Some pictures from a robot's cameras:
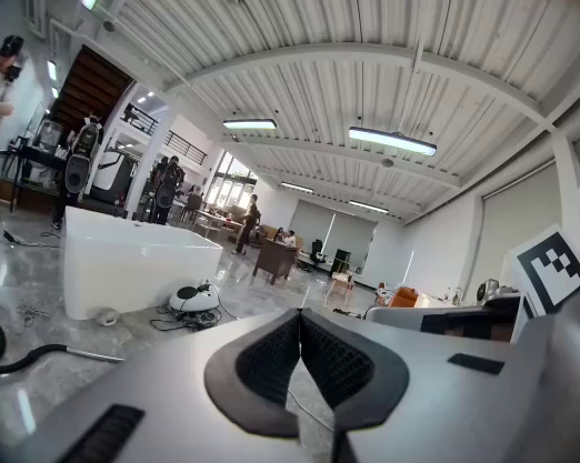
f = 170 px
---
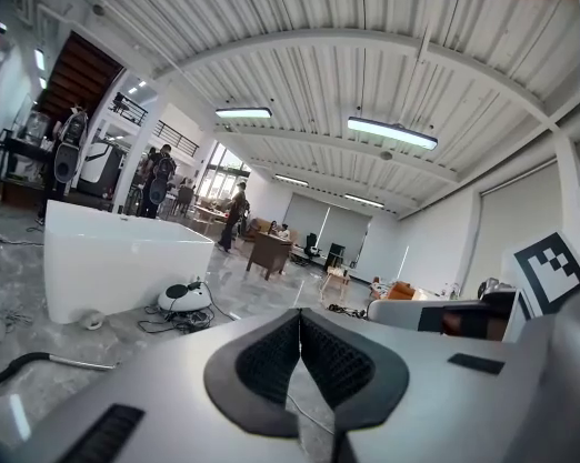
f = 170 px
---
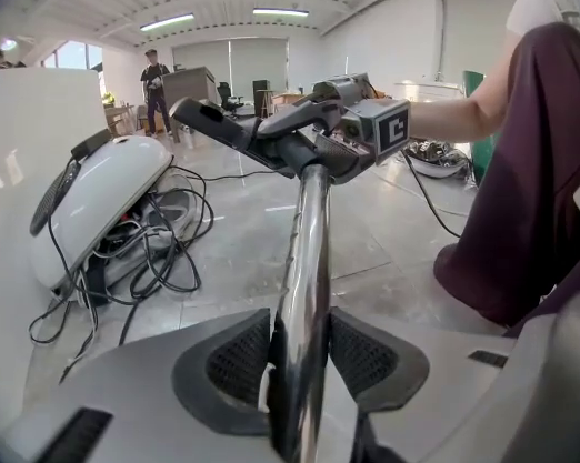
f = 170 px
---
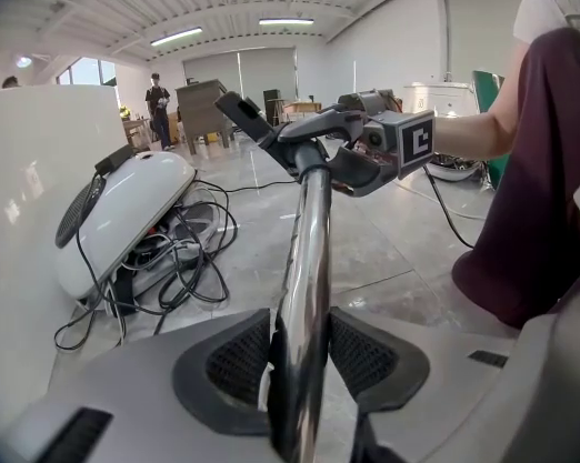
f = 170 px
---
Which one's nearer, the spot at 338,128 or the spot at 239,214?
The spot at 338,128.

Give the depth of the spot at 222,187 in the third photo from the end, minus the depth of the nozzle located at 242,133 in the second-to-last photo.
4.94 m.

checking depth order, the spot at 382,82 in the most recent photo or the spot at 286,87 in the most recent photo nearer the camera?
The spot at 382,82 in the most recent photo.

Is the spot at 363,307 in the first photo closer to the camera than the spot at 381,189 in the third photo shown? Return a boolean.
False

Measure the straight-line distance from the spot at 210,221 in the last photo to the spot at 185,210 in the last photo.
0.07 m.

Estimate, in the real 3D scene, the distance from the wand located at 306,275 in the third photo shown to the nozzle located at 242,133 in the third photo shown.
0.20 m.

